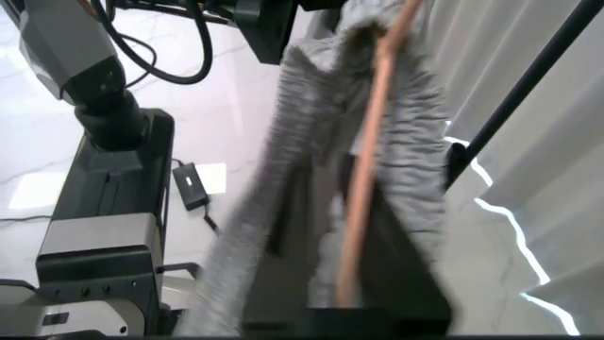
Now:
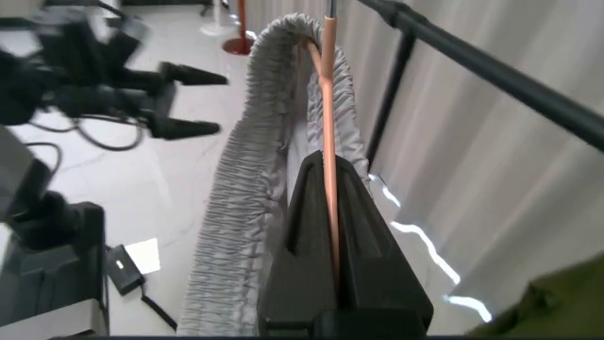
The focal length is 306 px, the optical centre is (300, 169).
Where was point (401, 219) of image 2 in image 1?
[489, 198]
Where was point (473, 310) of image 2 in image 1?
[556, 317]
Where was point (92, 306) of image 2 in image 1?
[149, 221]
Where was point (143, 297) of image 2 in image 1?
[206, 217]
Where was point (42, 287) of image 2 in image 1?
[106, 189]
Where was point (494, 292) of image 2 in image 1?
[590, 310]
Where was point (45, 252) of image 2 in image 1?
[112, 153]
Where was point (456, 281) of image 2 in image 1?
[542, 282]
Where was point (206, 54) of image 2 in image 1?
out of view
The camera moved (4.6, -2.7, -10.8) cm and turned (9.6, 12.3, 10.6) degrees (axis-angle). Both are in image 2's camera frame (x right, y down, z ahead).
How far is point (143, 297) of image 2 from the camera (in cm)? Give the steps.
Same point in image 1: (206, 217)
Lens distortion: small
Without the rotation = (206, 217) rotated by (-9.6, -12.3, -10.6) degrees = (139, 305)
Shift in y = 305 − 297 = 8 px, too small to triangulate
Depth by eye ≈ 114.9 cm
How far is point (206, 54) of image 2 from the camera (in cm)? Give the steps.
Same point in image 1: out of view, so can't triangulate
Depth by eye ≈ 270.6 cm
